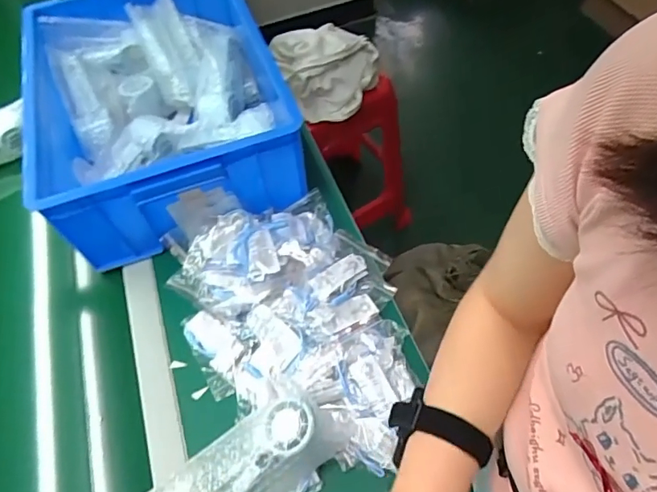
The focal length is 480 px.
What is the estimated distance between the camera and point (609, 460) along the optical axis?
237 millimetres

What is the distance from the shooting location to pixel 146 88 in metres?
0.821

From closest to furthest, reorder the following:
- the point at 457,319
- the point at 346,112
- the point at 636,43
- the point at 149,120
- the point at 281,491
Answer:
the point at 636,43, the point at 457,319, the point at 281,491, the point at 149,120, the point at 346,112

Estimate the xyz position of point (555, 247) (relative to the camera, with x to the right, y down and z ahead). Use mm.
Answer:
(131, 1, 278)

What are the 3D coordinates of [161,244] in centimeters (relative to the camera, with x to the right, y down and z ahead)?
(-23.8, -0.2, 68.6)

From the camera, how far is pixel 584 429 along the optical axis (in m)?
0.249

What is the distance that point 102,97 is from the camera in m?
0.798

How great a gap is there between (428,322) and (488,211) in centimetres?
121.3

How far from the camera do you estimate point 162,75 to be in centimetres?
81.5

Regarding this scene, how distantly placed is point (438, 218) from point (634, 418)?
2.036 meters

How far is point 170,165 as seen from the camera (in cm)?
58.1

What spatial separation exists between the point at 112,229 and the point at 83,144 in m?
0.225

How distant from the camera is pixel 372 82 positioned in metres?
1.108

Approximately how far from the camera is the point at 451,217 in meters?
2.235

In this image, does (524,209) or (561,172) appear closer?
(561,172)

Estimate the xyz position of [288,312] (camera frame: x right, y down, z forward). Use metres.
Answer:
(-0.052, 0.086, 0.627)

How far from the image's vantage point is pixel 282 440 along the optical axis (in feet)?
1.595

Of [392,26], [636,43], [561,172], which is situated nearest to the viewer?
[636,43]

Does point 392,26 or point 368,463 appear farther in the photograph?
point 392,26

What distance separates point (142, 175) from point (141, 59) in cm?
35.6

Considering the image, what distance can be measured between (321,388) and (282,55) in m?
0.807

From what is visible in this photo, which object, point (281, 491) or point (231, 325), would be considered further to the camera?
point (231, 325)

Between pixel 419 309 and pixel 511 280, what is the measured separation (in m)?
0.923
